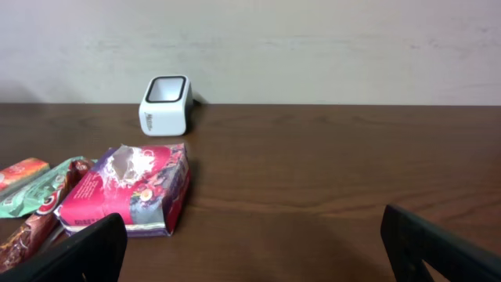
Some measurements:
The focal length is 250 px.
Tell me the distance from the viewpoint to the orange packet at 23,171. Answer: approx. 36.2cm
I need to center on the orange packet at 23,171. Shift left or right? Answer: left
